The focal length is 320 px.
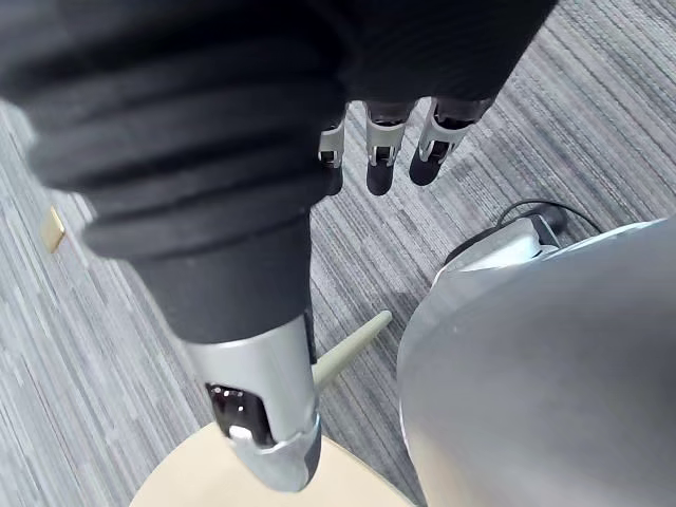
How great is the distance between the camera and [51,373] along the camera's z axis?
1115 mm

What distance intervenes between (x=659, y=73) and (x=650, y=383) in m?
0.63

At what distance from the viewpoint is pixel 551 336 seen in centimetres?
9.9

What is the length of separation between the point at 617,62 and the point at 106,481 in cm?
159.0

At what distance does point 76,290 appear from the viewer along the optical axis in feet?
3.42

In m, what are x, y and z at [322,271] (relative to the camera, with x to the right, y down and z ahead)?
(-0.011, 0.016, 0.682)

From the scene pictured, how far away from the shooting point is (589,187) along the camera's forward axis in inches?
19.05

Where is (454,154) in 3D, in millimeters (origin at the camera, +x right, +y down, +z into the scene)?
(225, -195, 564)

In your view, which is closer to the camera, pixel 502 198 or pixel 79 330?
pixel 502 198

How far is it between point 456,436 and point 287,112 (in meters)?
0.12

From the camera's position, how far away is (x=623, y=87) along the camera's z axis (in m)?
0.46

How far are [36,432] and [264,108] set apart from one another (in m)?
1.69

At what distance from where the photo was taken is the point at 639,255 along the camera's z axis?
9.5 centimetres

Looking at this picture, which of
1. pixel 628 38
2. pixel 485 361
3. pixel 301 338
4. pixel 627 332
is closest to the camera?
pixel 301 338

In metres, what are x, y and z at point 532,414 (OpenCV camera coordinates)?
(0.061, 0.044, 0.094)

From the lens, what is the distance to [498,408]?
10.3 cm

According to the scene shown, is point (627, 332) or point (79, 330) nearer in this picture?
point (627, 332)

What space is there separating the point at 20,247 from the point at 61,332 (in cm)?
40.8

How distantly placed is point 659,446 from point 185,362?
3.016ft

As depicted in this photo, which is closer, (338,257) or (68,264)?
(338,257)

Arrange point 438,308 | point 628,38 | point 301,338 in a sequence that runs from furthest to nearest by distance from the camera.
1. point 628,38
2. point 438,308
3. point 301,338

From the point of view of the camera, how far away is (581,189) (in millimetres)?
488

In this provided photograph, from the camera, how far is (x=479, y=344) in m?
0.12
